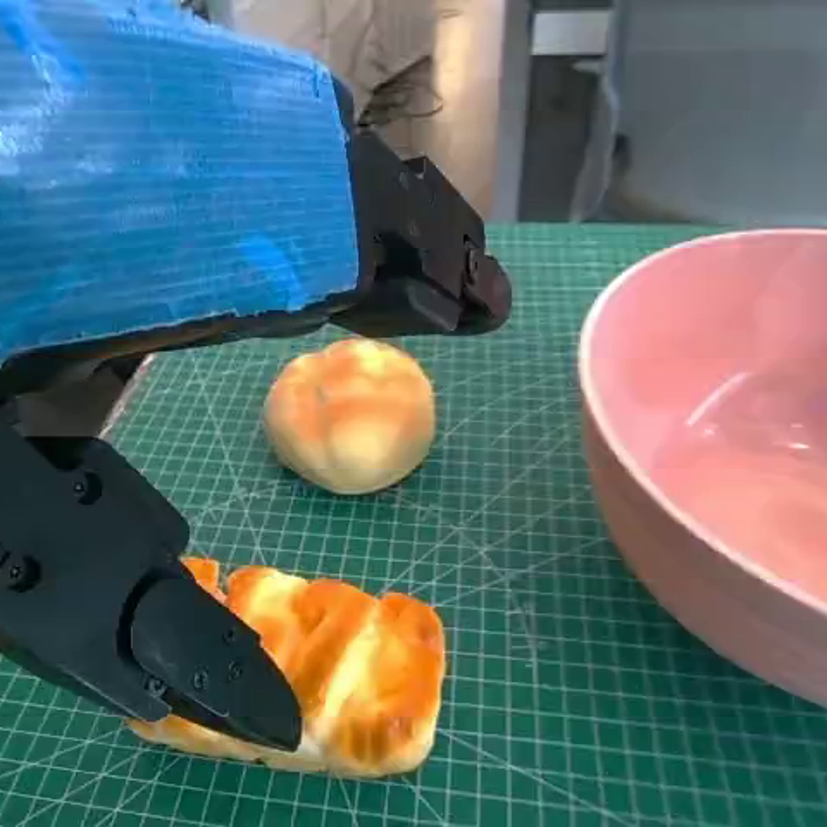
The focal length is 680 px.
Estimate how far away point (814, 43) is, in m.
0.82
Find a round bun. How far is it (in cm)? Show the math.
Location: (347, 416)
Opposite edges: (264, 416), (435, 416)
Size in pixels = 435 − 264 = 171 px
True size ≈ 7.8 cm
Depth = focal length × true size / size in pixels = 680 × 7.8 / 171 = 31.0 cm
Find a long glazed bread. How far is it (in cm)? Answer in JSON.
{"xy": [328, 662], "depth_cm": 20.8}
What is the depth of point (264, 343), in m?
0.40
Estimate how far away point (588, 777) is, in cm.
21.5
